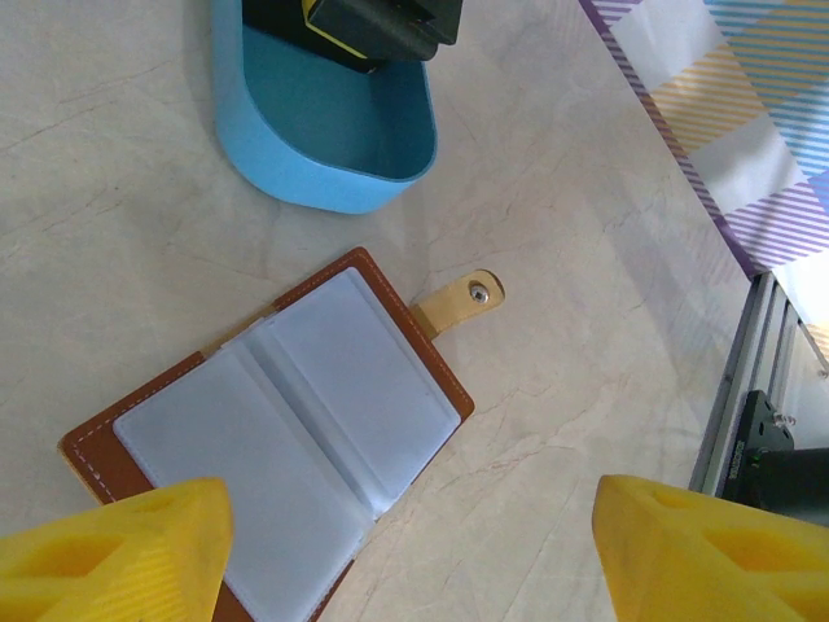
If the brown leather wallet were pushed to the right in the image, would it end up nearer the photo's centre?
a) yes
b) no
a
Seen from the wrist camera, should the robot steer its gripper left or right to retreat from the brown leather wallet?
a) right
b) left
a
